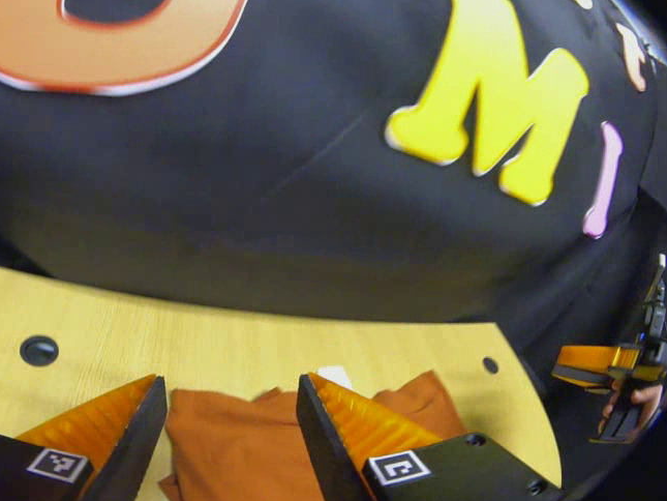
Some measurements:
| camera range to the orange garment at pixel <244, 477> (m) | 0.282 |
| depth reading for the wooden table at pixel <203, 346> (m) | 0.431 |
| closest to lens, the spot at <221, 87> or the spot at <253, 254> | spot at <221, 87> |
| the spot at <440, 105> depth (from camera) (m) | 0.314 |
